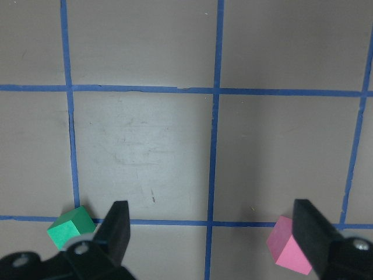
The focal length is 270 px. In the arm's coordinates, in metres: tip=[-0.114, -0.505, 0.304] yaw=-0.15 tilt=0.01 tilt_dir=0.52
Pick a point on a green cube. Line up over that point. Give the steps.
Green cube: pixel (71, 227)
Spot straight below the gripper: (200, 126)
Offset right in the image ≈ -0.214 m
Offset up in the image ≈ -0.158 m
Image right, in the arm's axes = (cos(yaw), sin(yaw)) = (cos(-0.15), sin(-0.15)) = (0.989, -0.149)
Image up, in the arm's axes = (-sin(yaw), cos(yaw)) = (0.149, 0.989)
Move = offset right · image right + offset up · image up = -0.214 · (0.989, -0.149) + (-0.158) · (0.149, 0.989) = (-0.235, -0.124) m
Goal = tip + move = (-0.114, -0.505) + (-0.235, -0.124) = (-0.349, -0.629) m
Distance to move = √((-0.235)² + (-0.124)²) = 0.266 m
Lined up before the move (within 0.02 m)? 0.266 ≥ 0.02, so no
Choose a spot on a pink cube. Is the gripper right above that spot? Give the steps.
Pink cube: pixel (285, 248)
Spot straight below the gripper: (200, 126)
Offset right in the image ≈ 0.134 m
Offset up in the image ≈ -0.191 m
Image right, in the arm's axes = (cos(yaw), sin(yaw)) = (cos(-0.15), sin(-0.15)) = (0.989, -0.149)
Image up, in the arm's axes = (-sin(yaw), cos(yaw)) = (0.149, 0.989)
Move = offset right · image right + offset up · image up = 0.134 · (0.989, -0.149) + (-0.191) · (0.149, 0.989) = (0.104, -0.209) m
Goal = tip + move = (-0.114, -0.505) + (0.104, -0.209) = (-0.010, -0.714) m
Distance to move = √(0.104² + (-0.209)²) = 0.233 m
Lined up (within 0.02 m)? 0.233 ≥ 0.02, so no
